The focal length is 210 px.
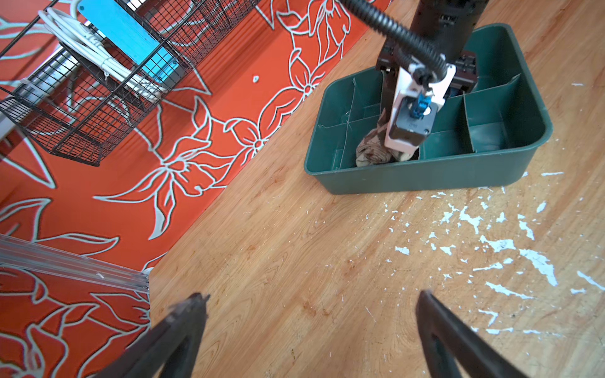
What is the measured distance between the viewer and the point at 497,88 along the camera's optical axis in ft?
0.942

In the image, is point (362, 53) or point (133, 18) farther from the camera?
point (362, 53)

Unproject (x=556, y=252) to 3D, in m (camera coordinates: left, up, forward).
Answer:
(-0.269, -0.072, 0.229)

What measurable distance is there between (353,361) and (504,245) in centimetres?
22.9

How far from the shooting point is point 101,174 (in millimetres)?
483

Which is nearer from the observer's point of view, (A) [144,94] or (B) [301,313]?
(B) [301,313]

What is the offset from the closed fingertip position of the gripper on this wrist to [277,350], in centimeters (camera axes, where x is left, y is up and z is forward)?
(4.6, -18.9, 22.9)

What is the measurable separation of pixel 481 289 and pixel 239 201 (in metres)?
0.499

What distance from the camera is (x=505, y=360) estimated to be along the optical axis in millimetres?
61

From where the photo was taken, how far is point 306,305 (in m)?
0.336

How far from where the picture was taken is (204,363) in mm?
373

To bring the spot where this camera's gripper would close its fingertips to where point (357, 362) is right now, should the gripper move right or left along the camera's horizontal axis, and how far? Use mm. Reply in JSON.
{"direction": "right", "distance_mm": 64}

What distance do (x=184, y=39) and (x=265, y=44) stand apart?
0.195m

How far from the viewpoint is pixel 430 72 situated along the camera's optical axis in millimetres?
161

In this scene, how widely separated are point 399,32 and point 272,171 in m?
0.460

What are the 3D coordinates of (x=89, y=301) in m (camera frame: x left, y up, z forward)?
(0.510, -0.260, 0.494)

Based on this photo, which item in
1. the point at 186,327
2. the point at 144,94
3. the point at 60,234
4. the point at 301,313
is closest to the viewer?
the point at 186,327

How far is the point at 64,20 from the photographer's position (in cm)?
31.8

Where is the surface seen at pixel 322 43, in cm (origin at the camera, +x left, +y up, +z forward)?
(-4.7, 40.3, 65.8)

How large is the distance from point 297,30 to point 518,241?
648 mm

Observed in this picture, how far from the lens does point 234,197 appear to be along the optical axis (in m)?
0.587

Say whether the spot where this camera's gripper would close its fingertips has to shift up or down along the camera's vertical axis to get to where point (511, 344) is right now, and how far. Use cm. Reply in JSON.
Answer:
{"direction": "down", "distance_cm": 10.2}

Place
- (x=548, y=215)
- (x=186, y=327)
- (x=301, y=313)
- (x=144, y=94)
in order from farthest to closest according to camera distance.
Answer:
(x=144, y=94) → (x=301, y=313) → (x=548, y=215) → (x=186, y=327)

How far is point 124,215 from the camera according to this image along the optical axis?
542mm

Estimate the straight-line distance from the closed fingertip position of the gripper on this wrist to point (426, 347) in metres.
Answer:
0.051

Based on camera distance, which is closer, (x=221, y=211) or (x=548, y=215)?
(x=548, y=215)

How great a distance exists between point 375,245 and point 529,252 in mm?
171
